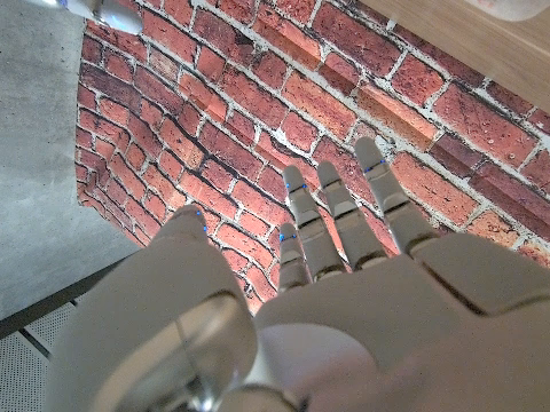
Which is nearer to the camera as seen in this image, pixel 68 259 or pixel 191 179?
pixel 191 179

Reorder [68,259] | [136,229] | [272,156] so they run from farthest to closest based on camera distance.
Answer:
1. [68,259]
2. [136,229]
3. [272,156]

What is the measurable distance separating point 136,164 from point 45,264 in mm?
802

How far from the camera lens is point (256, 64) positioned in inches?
23.80

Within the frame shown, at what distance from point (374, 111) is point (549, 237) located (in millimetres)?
405

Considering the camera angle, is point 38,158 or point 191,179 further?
point 38,158

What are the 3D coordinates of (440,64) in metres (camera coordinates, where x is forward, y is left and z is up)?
(0.452, -0.308, 0.241)

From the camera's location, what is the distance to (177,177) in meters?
0.75

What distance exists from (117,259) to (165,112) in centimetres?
120.8

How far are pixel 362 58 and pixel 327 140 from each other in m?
0.16

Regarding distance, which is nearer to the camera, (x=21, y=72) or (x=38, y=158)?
(x=21, y=72)

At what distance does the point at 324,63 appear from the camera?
1.781ft

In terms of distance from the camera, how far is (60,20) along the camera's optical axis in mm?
807

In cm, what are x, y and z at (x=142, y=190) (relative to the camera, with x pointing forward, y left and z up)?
(83.4, 40.6, 4.3)

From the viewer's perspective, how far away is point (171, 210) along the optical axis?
78.2 centimetres

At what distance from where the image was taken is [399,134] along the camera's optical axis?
0.51 metres

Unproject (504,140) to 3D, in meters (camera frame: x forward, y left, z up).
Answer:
(0.442, -0.430, 0.113)

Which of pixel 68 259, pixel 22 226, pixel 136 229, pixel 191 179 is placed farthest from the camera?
pixel 68 259

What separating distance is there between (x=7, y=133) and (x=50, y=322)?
86.3 centimetres

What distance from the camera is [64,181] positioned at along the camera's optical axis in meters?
1.09

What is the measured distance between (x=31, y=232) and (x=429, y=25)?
1440mm

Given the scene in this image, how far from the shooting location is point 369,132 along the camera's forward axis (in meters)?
0.53

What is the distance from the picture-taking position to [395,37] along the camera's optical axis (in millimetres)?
472
